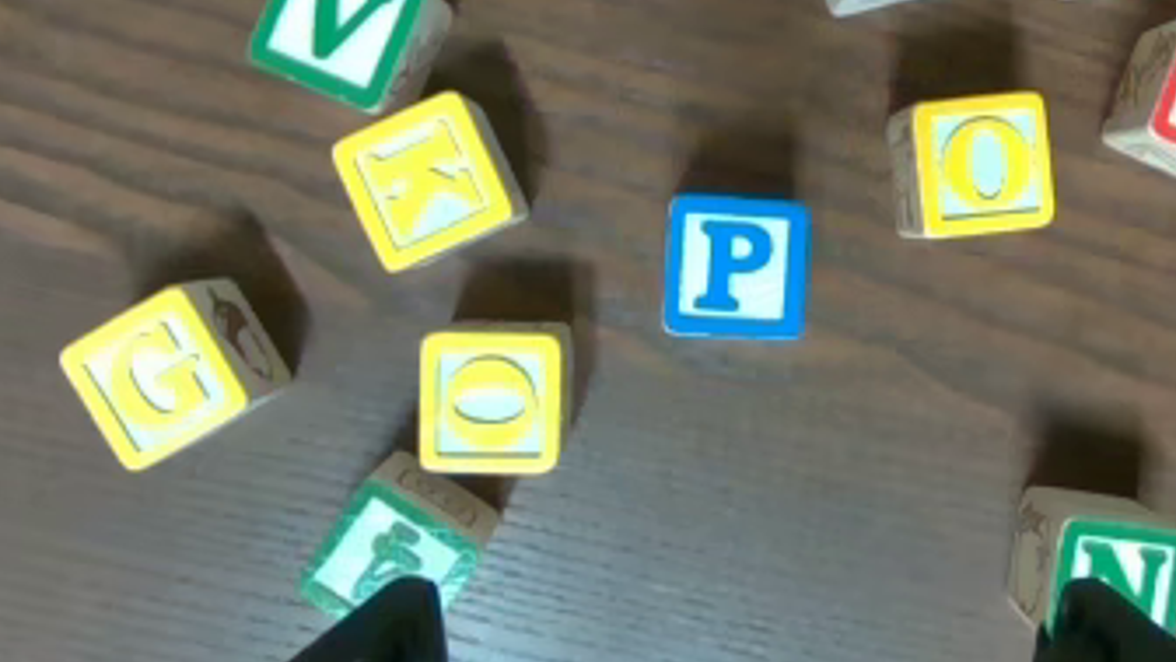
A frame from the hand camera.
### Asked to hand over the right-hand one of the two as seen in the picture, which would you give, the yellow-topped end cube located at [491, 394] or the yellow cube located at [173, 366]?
the yellow-topped end cube

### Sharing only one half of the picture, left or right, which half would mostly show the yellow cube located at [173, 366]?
left

